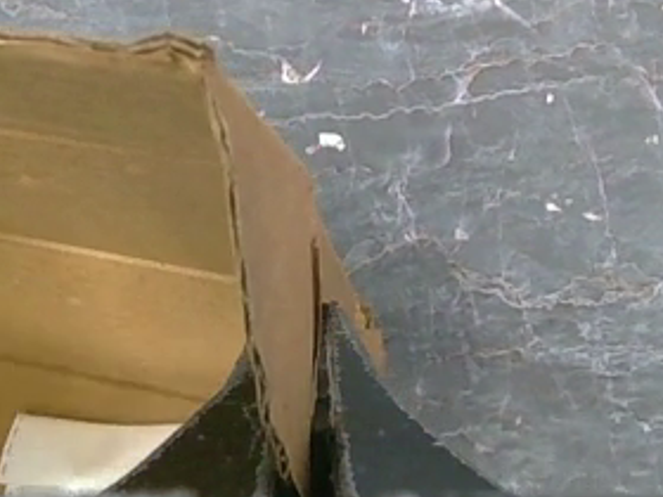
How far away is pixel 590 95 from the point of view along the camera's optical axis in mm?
262

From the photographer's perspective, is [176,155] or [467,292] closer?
[176,155]

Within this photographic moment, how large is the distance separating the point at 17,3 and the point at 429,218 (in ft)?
0.486

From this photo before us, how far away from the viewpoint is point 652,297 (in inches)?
9.56

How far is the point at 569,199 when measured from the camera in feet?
0.829

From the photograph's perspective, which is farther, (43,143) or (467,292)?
(467,292)

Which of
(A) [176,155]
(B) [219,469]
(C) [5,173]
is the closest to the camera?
(B) [219,469]

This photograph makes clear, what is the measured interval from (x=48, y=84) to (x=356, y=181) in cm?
14.2

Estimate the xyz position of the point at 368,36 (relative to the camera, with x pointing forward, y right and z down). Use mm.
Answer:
(274, 11, -63)

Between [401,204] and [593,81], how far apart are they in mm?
66

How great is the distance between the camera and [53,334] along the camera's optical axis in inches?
8.78

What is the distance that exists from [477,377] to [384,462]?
15.7 centimetres

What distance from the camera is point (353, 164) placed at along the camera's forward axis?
26.1 cm

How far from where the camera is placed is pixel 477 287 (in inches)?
9.75

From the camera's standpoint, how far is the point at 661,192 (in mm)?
251

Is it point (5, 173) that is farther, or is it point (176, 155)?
point (5, 173)

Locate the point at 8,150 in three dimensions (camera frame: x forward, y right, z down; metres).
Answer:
(0.153, -0.054, -0.016)

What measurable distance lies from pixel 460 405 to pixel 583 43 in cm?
11.1

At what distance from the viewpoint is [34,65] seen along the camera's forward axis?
0.396 feet

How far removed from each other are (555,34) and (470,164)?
0.048 m

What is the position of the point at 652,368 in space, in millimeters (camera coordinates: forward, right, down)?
(237, 82, 30)

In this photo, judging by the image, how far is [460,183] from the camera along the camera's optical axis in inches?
10.12

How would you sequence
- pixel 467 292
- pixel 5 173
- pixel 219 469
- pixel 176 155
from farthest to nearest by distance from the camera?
1. pixel 467 292
2. pixel 5 173
3. pixel 176 155
4. pixel 219 469
